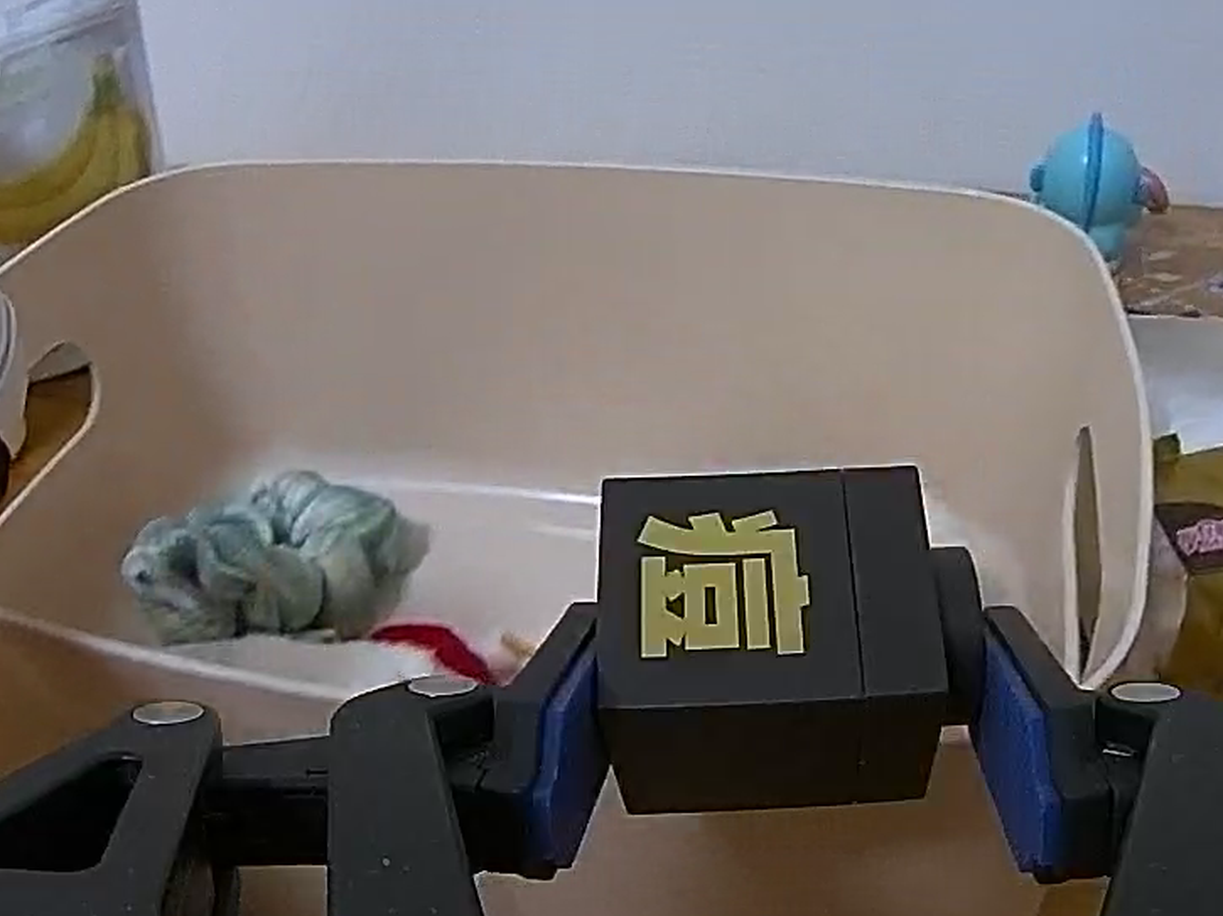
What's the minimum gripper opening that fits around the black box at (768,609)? 3.5 centimetres
